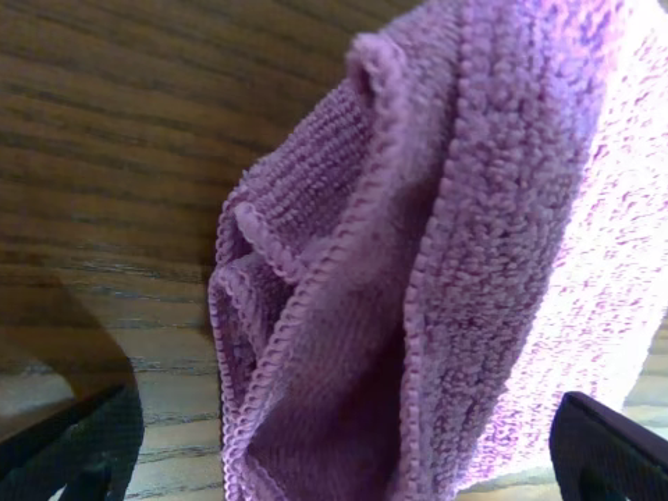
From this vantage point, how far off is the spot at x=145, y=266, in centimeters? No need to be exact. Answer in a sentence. In this image, the depth of the spot at x=145, y=266 is roughly 9 centimeters.
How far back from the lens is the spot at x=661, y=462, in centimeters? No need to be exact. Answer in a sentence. The spot at x=661, y=462 lies at roughly 6 centimeters from the camera.
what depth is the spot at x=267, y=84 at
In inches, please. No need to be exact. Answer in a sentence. Measured from the camera, the spot at x=267, y=84 is 4 inches away.
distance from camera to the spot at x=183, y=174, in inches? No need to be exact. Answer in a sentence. The estimated depth of the spot at x=183, y=174 from the camera is 4 inches.
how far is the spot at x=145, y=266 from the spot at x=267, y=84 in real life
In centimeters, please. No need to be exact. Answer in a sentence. The real-world distance between the spot at x=267, y=84 and the spot at x=145, y=266 is approximately 5 centimeters.
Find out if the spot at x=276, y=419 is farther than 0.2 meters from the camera No.
